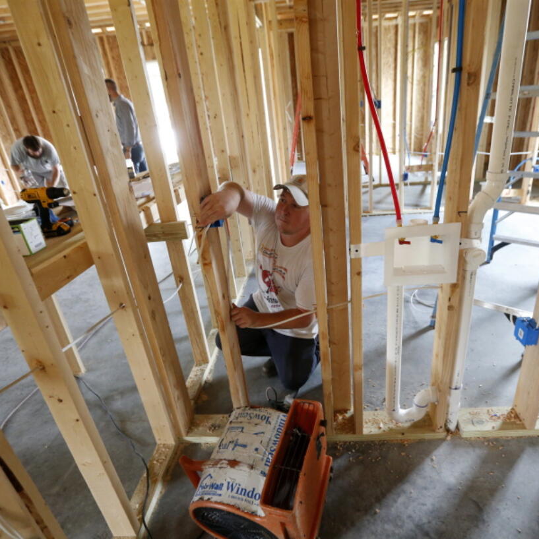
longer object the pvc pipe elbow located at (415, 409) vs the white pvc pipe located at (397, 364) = The white pvc pipe.
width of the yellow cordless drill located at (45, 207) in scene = 0.22 metres.
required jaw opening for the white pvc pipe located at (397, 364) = 0.06 metres.
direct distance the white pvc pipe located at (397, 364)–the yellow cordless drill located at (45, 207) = 1.62 metres.
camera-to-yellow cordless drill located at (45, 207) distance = 1.78 metres.
